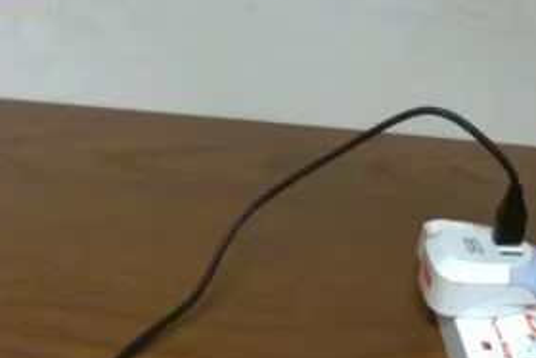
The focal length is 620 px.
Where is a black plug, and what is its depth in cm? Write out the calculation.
Position in the image: (513, 211)
Edges: (511, 182), (511, 244)
Size in pixels = 244 − 182 = 62 px
Actual size ≈ 3.7 cm
Depth = focal length × actual size ÷ size in pixels = 620 × 3.7 ÷ 62 = 37.0 cm
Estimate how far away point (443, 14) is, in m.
0.575
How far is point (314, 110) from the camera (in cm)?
62.1
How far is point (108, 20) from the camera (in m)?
0.571
